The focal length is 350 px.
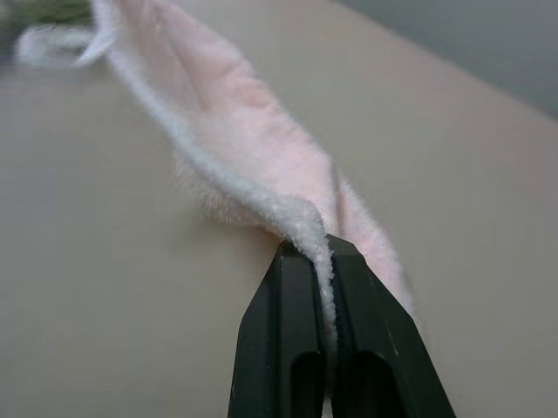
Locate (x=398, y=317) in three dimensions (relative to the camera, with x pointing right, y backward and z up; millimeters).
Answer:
(23, -64, -20)

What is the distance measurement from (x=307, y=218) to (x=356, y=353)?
0.108ft

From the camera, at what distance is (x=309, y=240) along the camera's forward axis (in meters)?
0.076

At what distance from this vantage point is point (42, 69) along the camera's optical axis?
32.4cm

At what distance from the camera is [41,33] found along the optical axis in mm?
352

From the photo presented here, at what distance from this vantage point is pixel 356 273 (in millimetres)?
71

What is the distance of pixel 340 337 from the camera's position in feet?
0.206

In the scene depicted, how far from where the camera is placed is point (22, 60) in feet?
1.073

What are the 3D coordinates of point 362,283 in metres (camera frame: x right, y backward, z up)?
(0.018, -0.069, -0.015)

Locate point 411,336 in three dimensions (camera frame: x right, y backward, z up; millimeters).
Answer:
(24, -61, -23)

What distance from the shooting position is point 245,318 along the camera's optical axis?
0.064 metres

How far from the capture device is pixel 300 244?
0.249 ft

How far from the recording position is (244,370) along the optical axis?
57 millimetres

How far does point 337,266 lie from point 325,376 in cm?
2.1
